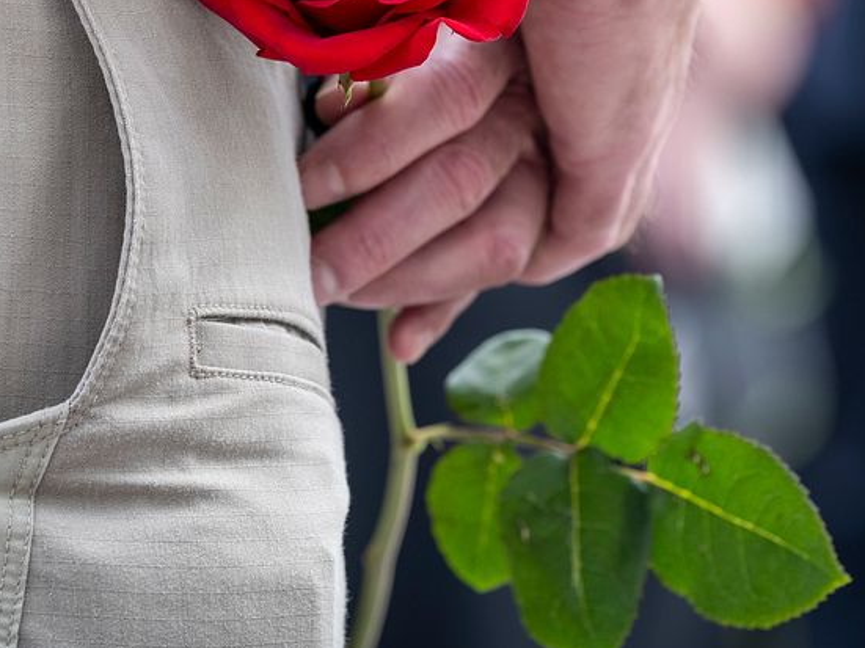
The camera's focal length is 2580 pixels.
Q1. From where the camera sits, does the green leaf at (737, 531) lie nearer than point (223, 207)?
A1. no

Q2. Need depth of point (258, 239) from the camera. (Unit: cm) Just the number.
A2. 61.5

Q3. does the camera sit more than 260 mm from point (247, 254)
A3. yes

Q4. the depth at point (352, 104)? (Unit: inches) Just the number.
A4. 29.3

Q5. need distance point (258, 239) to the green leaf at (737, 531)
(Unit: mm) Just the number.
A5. 186

